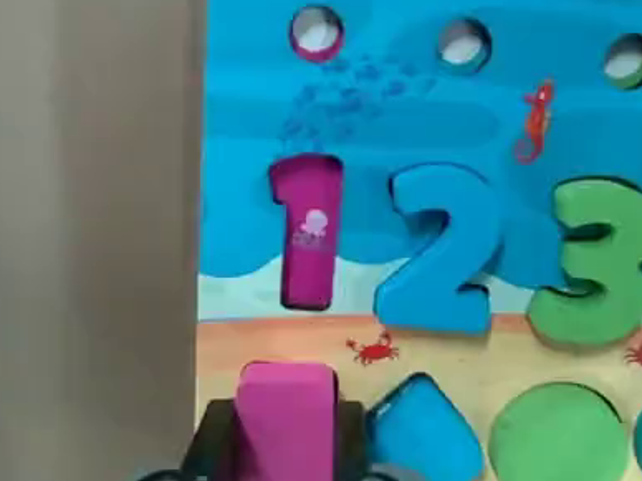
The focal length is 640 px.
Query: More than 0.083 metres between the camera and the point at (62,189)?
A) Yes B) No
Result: A
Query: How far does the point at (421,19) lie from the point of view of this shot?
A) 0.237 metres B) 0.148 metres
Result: B
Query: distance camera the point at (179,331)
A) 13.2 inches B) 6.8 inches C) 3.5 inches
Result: B
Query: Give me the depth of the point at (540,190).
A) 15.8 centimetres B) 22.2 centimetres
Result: A
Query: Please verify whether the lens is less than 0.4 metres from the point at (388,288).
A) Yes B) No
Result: A
